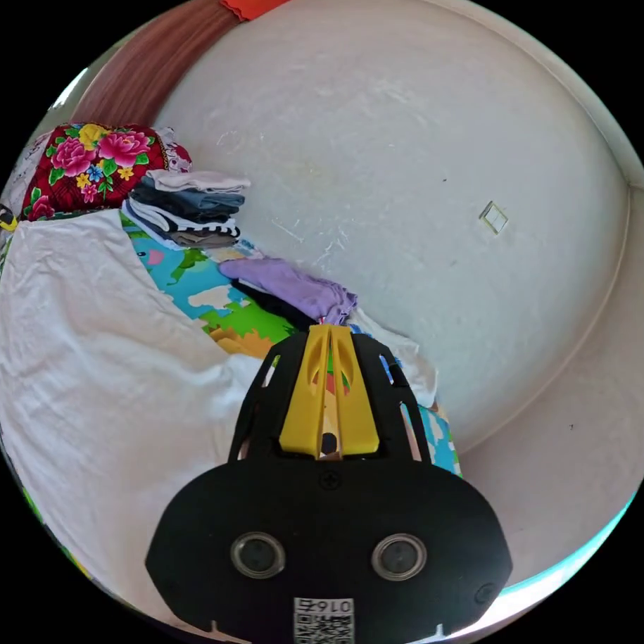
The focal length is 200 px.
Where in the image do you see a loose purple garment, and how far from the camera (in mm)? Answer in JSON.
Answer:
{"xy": [292, 283], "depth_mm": 708}

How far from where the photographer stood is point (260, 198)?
3.082 ft

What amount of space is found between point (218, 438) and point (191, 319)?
12.97 inches

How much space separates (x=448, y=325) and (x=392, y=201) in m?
0.73

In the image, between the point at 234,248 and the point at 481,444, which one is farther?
the point at 481,444

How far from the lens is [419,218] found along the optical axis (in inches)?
32.36

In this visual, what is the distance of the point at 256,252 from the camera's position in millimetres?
1032

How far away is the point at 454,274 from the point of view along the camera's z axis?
34.52 inches

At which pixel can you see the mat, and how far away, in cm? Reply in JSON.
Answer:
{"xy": [200, 295], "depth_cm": 53.0}

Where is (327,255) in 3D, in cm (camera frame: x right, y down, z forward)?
(2.7, -34.7, 99.7)

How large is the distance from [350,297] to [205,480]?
2.859ft

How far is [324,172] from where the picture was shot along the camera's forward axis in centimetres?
83.2

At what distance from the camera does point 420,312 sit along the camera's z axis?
1.00 m

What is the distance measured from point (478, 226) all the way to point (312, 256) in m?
0.90

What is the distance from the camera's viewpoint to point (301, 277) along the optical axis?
84.3cm

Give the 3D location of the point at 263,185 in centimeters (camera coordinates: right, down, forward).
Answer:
(-32.3, -74.1, 90.8)

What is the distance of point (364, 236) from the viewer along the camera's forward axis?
92.0cm

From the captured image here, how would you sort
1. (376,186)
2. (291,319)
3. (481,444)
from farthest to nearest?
1. (481,444)
2. (376,186)
3. (291,319)

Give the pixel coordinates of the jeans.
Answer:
(95,350)

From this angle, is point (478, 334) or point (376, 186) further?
point (478, 334)
